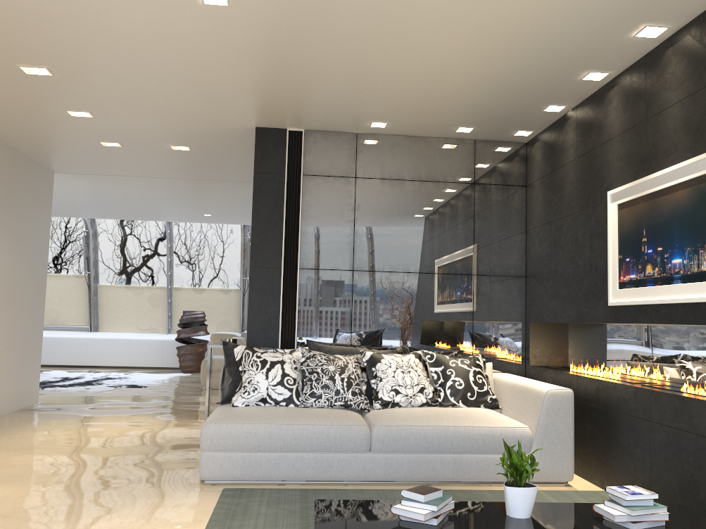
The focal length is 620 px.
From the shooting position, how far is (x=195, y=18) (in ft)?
12.2

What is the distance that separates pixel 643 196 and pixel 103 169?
6245 millimetres

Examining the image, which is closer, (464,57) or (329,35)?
(329,35)

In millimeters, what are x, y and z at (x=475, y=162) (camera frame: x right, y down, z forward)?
(1175, -976, 6000)

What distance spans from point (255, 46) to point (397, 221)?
2315 mm

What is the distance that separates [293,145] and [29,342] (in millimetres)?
4162

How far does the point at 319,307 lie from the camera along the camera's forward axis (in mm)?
5729

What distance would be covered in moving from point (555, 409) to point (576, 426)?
0.51 meters

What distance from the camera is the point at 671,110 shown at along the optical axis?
3749mm

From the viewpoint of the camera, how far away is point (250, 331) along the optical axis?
565 cm

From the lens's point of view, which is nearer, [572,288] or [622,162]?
[622,162]

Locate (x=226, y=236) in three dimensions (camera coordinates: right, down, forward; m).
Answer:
(-2.68, -0.59, 13.17)

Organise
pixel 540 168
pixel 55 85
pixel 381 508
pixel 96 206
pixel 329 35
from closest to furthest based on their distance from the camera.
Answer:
1. pixel 381 508
2. pixel 329 35
3. pixel 55 85
4. pixel 540 168
5. pixel 96 206

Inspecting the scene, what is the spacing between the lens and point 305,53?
13.7ft

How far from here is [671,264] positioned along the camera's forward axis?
368 cm

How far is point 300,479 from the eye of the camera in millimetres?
4229

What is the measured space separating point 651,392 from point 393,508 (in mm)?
1904

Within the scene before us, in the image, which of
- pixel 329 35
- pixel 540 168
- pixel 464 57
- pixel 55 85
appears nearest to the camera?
pixel 329 35

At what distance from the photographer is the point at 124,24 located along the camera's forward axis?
151 inches

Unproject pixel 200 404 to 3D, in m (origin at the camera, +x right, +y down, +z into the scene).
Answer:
(-1.94, 1.79, 7.96)

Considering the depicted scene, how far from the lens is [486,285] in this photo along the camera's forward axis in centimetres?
591

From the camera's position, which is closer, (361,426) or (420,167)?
(361,426)

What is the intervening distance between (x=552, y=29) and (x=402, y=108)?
65.4 inches
